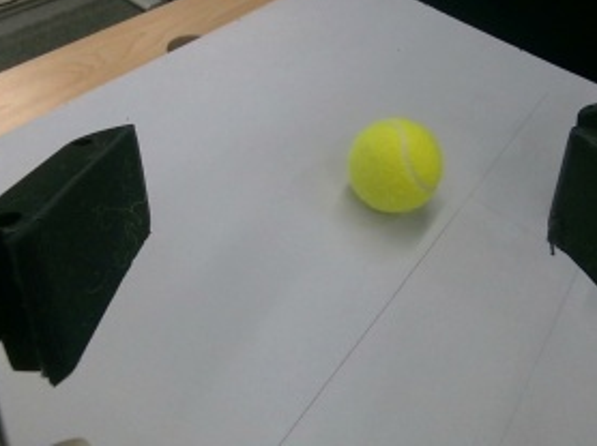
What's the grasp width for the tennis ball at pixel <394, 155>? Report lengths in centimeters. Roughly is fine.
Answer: ~6 centimeters.
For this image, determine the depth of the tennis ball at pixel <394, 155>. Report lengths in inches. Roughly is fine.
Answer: ~12 inches.
